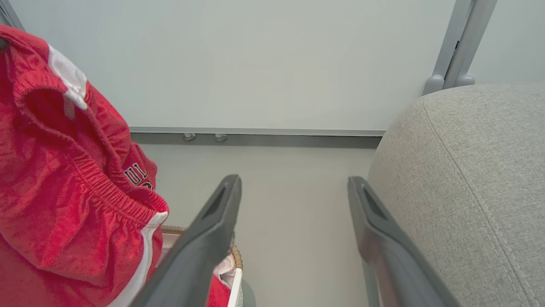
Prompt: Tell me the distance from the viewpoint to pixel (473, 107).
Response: 11.8 in.

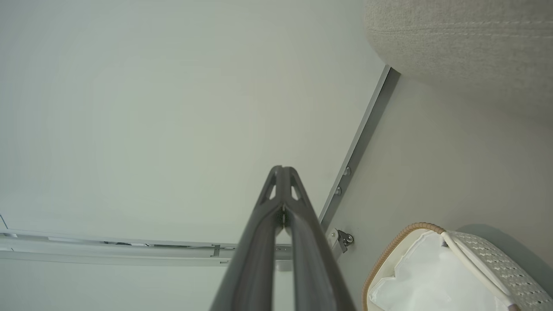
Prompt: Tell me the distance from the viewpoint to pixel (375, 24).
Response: 11.2 in.

